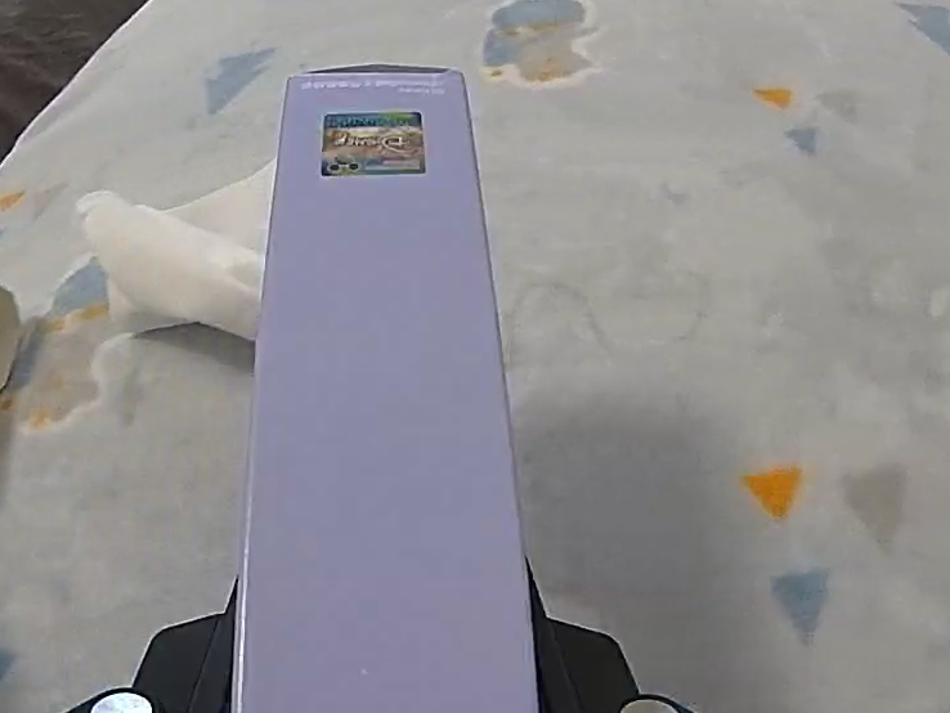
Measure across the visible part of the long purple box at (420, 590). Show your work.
True size ≈ 3.1 cm
Edges: (239, 596), (527, 588)
Size in the image = sqrt((527 - 239)^2 + (596 - 588)^2) = 288 px
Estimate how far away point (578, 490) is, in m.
0.191
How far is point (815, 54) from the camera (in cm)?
27.8
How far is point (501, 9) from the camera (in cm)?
34.7
